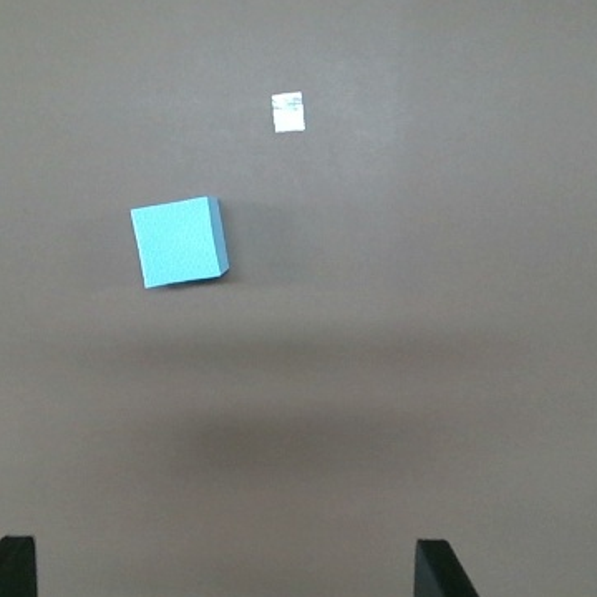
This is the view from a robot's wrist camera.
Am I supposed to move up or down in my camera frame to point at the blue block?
In the picture, up.
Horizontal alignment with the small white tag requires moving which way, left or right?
From what I can see, right.
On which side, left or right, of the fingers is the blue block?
For the blue block, it's left.
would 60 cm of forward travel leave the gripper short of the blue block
No.
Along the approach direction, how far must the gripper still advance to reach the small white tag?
36.6 cm in the pointing direction.
